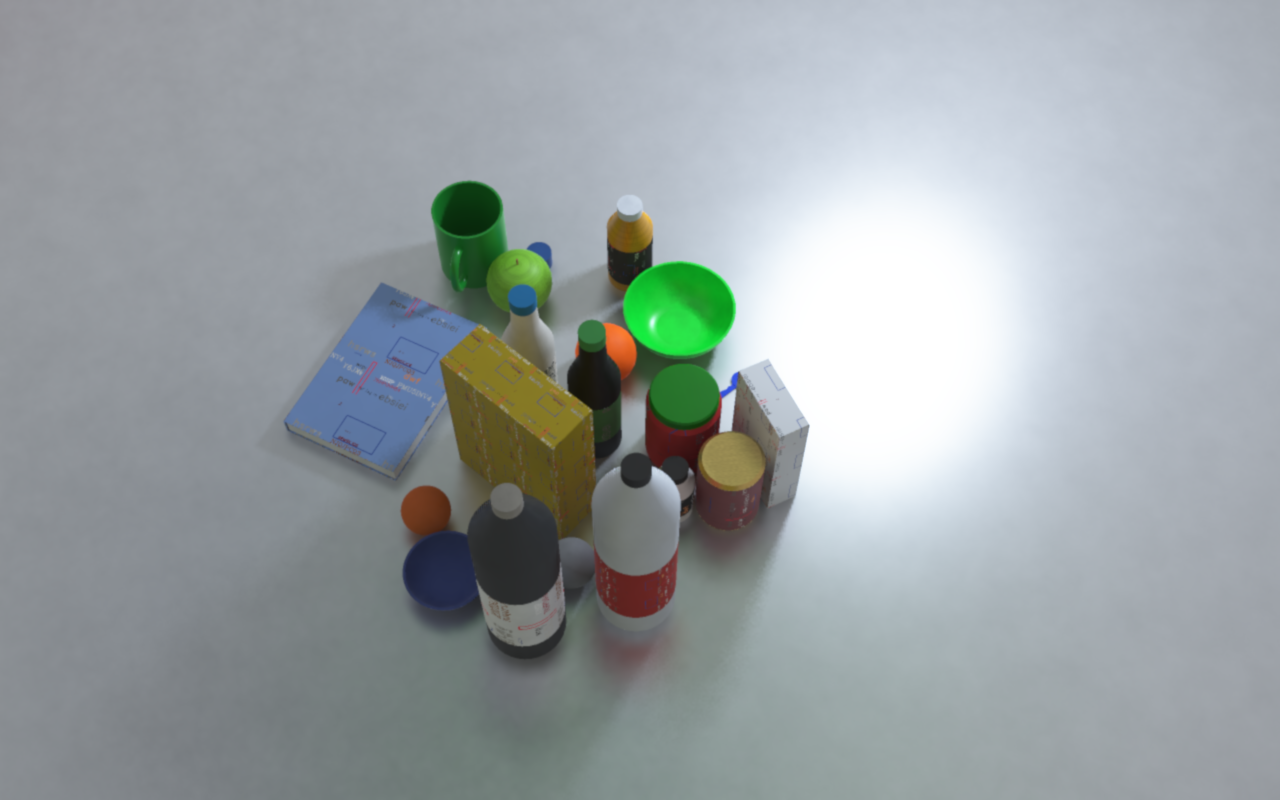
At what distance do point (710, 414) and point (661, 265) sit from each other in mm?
264

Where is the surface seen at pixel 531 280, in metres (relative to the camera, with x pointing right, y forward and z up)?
(-0.131, 1.841, 0.144)

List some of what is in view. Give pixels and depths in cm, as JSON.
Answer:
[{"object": "bottle", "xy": [628, 242], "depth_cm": 182.5}, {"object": "can", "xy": [729, 480], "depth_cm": 166.0}]

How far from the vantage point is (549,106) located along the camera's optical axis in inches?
81.23

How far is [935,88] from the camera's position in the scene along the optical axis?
208.1 cm

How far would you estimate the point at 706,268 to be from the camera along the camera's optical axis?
1.87 m

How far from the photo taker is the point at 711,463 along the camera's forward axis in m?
1.67

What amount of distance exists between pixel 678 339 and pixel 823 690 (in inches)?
18.54

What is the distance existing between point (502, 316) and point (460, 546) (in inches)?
12.62

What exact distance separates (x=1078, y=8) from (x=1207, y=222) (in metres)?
0.39

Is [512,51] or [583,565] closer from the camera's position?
[583,565]

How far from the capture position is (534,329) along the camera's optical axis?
1670 millimetres

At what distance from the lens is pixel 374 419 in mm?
1795

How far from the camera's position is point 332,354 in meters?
1.84

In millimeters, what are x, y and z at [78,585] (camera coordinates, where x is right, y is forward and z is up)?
(-630, 1715, -208)

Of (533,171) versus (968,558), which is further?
(533,171)

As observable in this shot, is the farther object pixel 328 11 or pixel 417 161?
pixel 328 11

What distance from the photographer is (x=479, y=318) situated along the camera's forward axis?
1894 mm
